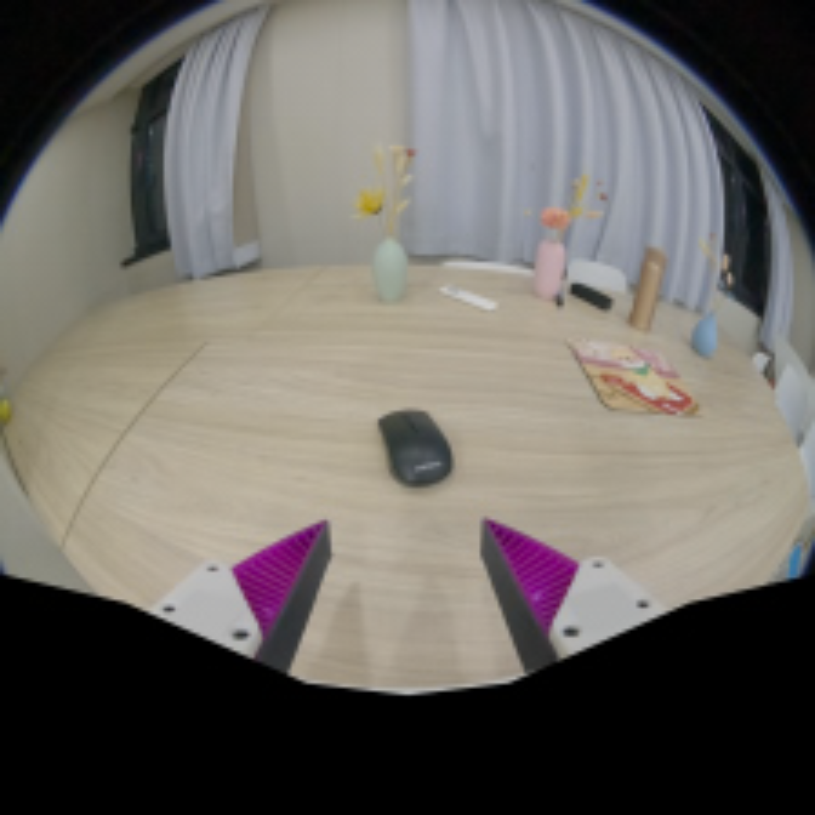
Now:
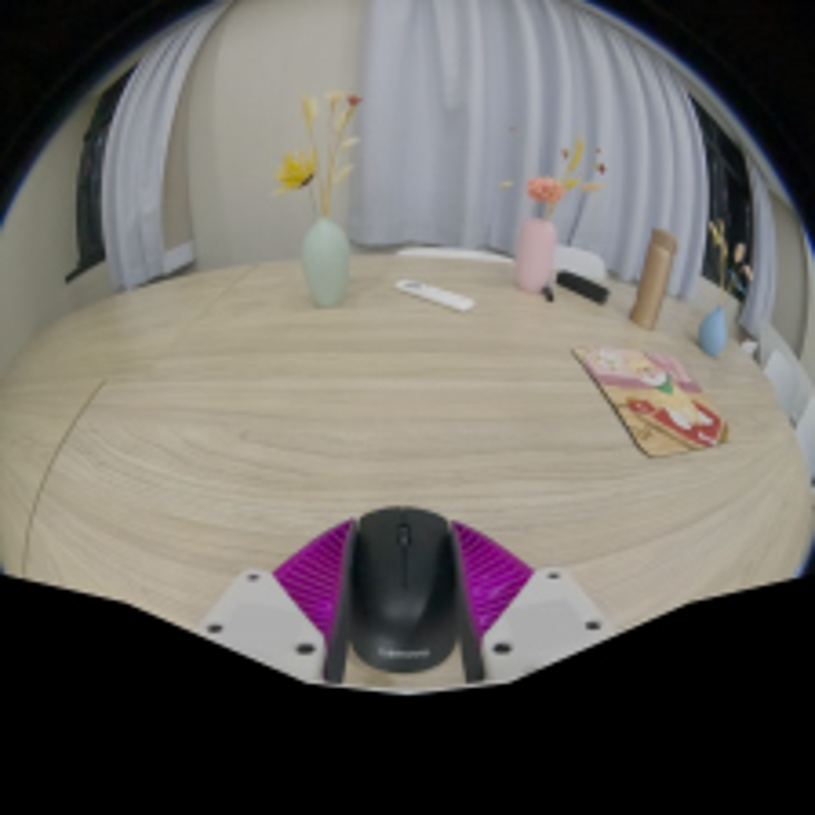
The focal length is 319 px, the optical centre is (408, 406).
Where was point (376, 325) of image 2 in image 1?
[425, 317]
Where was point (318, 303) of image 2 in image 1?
[383, 300]
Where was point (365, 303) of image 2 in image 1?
[417, 302]
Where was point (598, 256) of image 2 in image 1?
[620, 270]
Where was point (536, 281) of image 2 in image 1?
[549, 291]
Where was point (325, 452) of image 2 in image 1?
[393, 384]
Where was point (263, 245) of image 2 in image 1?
[324, 249]
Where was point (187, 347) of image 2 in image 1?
[282, 323]
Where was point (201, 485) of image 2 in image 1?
[311, 399]
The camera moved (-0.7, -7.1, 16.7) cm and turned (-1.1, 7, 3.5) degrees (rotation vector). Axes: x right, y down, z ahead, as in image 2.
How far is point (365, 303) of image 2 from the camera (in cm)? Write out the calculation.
Match in image 1: (417, 302)
Lens distortion: small
With the camera's turn undone = (417, 302) rotated by (1.1, -7, -3.5) degrees = (371, 295)
Parallax in y = 295 - 303 = -8 px, too small to triangulate
Estimated depth ~ 46.7 cm
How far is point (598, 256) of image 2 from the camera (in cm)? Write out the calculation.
Match in image 1: (620, 270)
Lens distortion: too large to triangulate
Estimated depth ~ 103.0 cm
